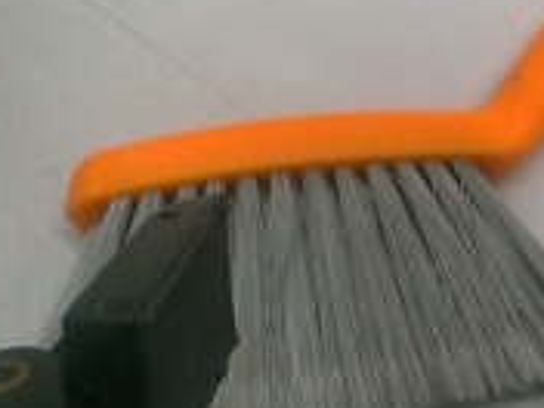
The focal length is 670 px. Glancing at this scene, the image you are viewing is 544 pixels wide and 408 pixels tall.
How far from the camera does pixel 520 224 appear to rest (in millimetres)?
168

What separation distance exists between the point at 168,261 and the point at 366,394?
0.084 meters

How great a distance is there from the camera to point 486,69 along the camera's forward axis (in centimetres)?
20.7

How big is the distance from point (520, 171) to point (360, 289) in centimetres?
6.4

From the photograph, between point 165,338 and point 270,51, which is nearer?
point 165,338

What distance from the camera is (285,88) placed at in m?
0.206

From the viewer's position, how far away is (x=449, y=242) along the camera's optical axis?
16.5 centimetres

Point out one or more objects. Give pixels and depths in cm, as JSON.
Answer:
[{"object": "brush", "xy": [378, 143], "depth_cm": 17.4}]

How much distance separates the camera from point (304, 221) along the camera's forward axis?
173 millimetres

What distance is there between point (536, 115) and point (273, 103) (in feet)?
0.252

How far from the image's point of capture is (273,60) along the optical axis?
8.31 inches

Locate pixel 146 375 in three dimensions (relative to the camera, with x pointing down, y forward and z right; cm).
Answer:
(1.7, 7.1, -1.2)

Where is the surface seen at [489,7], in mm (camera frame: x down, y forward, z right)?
(-67, 219, 74)

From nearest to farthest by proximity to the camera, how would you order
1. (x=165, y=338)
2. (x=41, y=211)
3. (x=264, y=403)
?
(x=165, y=338) → (x=264, y=403) → (x=41, y=211)

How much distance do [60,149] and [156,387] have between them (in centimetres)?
13.8

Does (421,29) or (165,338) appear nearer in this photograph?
(165,338)

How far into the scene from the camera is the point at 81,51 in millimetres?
215

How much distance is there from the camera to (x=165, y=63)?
212mm
